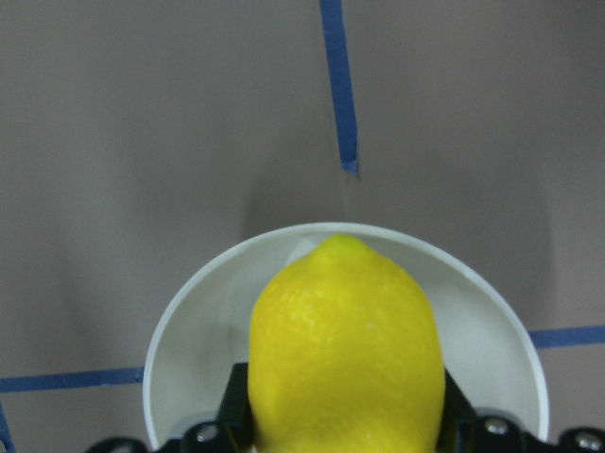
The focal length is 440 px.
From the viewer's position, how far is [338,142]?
0.214m

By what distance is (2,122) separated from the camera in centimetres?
23.5

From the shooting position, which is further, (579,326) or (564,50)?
(579,326)

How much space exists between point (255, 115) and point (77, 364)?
18.0cm

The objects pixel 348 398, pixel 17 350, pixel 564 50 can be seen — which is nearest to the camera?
pixel 348 398

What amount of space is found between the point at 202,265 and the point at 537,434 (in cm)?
16.8

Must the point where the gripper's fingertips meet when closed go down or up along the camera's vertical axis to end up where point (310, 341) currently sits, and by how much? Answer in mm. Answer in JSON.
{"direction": "up", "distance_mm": 25}

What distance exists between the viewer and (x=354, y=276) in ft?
0.437

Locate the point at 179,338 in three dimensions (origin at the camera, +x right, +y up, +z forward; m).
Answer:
(-0.051, -0.046, 0.180)

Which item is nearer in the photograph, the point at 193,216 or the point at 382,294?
the point at 382,294

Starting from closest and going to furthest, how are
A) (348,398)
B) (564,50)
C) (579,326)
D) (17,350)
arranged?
(348,398) → (564,50) → (579,326) → (17,350)

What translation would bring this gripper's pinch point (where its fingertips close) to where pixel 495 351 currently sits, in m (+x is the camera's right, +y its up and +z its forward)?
(0.067, 0.006, 0.020)

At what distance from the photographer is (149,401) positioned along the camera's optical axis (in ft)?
0.570

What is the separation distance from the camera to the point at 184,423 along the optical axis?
0.189 meters

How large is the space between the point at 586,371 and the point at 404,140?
5.87 inches

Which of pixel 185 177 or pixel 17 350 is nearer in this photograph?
pixel 185 177

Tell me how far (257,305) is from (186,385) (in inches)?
2.95

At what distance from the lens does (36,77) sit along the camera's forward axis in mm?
228

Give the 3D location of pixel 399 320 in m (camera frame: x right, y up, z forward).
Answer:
(0.028, -0.027, 0.128)

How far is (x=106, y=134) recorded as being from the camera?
0.229 metres

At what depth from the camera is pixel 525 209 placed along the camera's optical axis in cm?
20.9

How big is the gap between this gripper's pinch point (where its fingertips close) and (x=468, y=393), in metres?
0.077

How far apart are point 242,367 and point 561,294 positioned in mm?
161

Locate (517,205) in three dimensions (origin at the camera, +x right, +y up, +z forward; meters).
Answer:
(0.102, 0.010, 0.209)

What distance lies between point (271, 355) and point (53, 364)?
197 millimetres

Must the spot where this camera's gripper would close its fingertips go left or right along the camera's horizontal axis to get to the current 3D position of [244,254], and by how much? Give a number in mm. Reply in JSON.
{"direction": "left", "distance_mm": 34}

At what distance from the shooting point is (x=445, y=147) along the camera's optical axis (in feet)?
0.684
